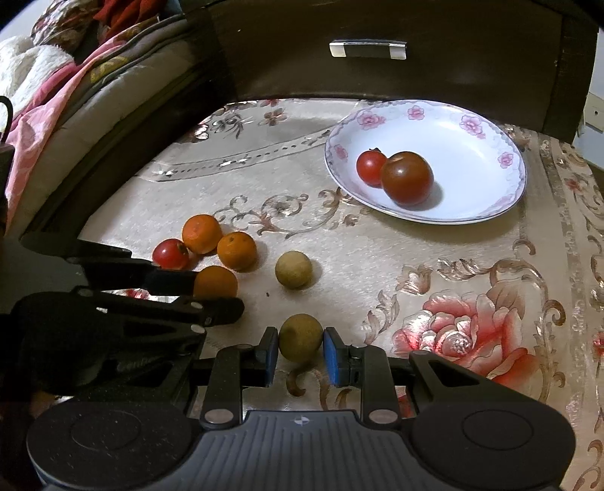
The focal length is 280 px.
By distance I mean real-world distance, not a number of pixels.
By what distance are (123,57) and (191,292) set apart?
1.197 ft

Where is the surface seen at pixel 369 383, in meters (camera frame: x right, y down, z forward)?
(0.018, 0.032, 0.071)

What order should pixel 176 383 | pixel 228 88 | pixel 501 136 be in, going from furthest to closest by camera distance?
pixel 228 88 → pixel 501 136 → pixel 176 383

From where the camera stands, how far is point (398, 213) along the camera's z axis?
175 millimetres

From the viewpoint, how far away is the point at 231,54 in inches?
12.54

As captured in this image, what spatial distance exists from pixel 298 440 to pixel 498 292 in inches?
6.90

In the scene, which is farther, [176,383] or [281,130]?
[281,130]

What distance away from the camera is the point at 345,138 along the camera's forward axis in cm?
24.7

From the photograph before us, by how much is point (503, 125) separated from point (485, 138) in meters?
0.075

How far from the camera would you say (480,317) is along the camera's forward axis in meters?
0.154

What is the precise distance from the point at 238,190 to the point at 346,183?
12.1 cm

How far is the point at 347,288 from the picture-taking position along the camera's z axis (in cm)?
19.1

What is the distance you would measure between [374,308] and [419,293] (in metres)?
0.033

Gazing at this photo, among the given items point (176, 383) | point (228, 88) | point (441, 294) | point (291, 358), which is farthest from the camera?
point (228, 88)

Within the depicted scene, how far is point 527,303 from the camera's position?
0.480ft

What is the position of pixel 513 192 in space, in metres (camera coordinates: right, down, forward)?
(0.160, -0.056, 0.162)

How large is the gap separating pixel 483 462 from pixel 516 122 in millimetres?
359

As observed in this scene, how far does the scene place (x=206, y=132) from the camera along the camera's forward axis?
0.363 metres

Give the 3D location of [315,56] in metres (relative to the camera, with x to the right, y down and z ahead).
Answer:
(0.016, -0.269, 0.284)

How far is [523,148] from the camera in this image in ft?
0.721

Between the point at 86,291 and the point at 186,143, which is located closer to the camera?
the point at 86,291

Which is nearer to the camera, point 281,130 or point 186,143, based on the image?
point 281,130

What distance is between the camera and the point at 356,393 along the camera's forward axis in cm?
15.2
